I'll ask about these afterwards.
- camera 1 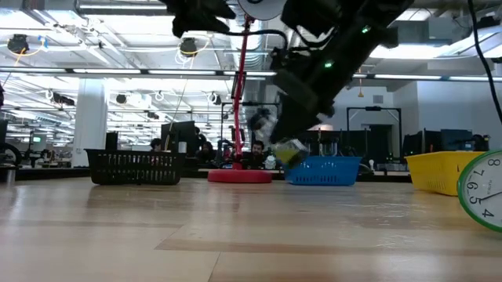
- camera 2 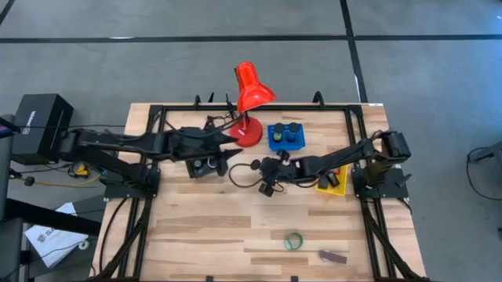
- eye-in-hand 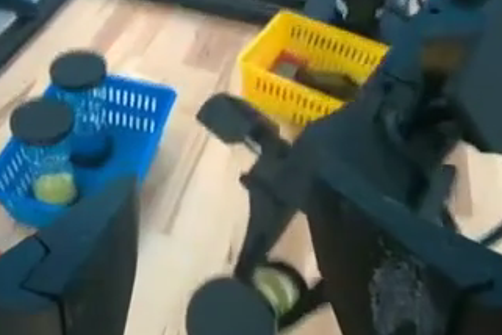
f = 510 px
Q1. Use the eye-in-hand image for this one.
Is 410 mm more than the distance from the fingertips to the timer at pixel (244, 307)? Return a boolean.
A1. True

